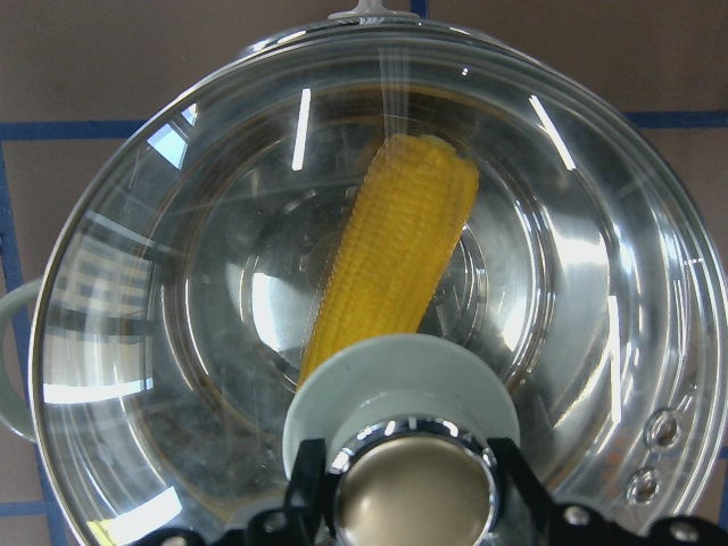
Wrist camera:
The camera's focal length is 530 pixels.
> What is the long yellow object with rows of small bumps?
It is an ear of corn.
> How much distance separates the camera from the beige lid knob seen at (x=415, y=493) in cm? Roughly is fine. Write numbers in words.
Thirteen centimetres
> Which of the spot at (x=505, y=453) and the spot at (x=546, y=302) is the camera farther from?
The spot at (x=546, y=302)
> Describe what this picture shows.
A gripper is at the knob of a clear glass lid covering a shiny metal pot with an ear of corn inside, on a brown tiled surface with blue lines.
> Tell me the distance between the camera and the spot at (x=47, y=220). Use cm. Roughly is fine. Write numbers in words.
Thirty centimetres
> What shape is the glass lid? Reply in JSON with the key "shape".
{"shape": "round"}
